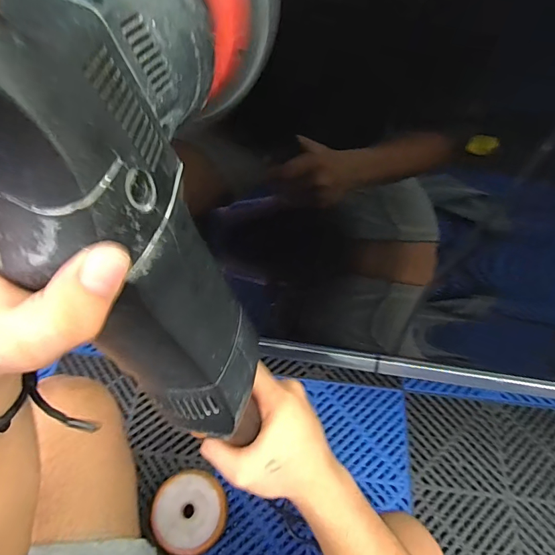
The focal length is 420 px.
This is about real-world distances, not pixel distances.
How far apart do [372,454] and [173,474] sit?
420mm

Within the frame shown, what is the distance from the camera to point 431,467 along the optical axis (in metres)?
0.903

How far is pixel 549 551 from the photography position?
83.9cm

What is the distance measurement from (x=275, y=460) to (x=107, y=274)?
0.244 m

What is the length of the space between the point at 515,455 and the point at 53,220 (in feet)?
3.480

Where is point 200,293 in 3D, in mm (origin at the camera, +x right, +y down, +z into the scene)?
(-39, 8, 216)

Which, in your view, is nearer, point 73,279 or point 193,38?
point 73,279

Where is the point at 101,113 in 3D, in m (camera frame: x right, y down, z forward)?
(-0.061, -0.057, 0.145)

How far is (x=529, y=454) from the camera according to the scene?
93.2 centimetres

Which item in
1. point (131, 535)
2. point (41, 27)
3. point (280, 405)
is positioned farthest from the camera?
point (131, 535)

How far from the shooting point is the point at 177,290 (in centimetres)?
19.6

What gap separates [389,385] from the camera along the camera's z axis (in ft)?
3.261

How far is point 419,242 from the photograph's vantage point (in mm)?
894

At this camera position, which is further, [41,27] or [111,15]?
[111,15]

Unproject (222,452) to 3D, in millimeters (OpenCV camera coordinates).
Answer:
(-45, 140, 339)

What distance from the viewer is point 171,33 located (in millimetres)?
171

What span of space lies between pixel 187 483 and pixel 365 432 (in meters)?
0.392

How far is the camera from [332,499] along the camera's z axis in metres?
0.354

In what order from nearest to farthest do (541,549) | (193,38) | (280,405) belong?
(193,38) → (280,405) → (541,549)

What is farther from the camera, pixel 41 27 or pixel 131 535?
pixel 131 535

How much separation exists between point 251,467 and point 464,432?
0.782 meters

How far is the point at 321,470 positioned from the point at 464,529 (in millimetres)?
675

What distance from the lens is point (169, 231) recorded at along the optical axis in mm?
178
